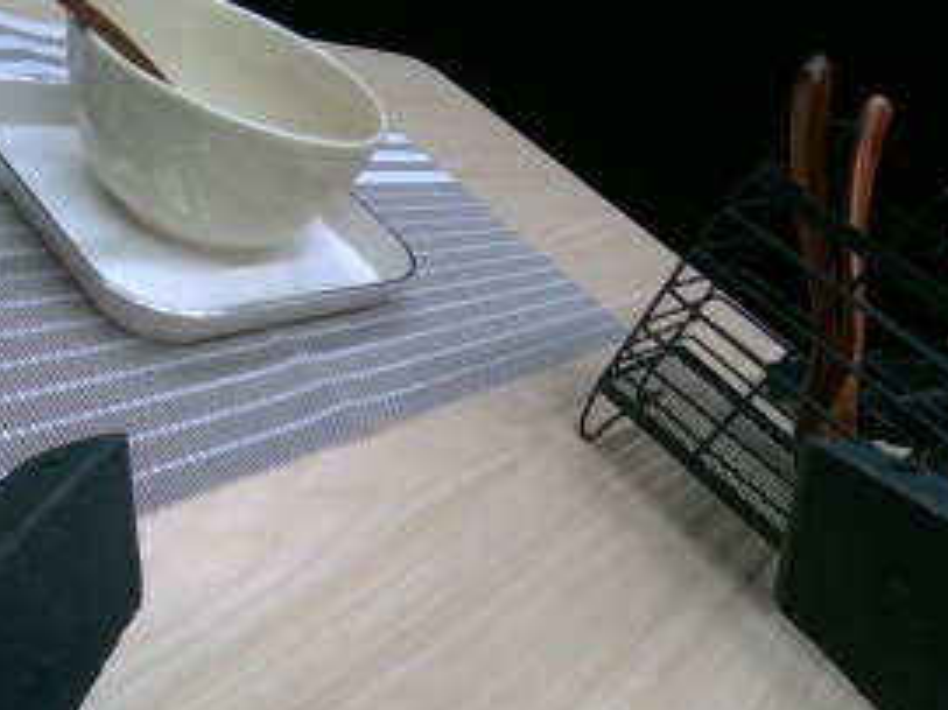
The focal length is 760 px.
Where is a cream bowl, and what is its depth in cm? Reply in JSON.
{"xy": [225, 148], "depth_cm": 25.0}
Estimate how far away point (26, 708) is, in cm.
6.8
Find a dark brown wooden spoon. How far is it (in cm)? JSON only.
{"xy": [120, 40], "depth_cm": 25.1}
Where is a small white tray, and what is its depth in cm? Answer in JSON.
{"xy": [208, 292], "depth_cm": 28.4}
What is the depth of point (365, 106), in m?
0.311
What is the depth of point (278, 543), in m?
0.216
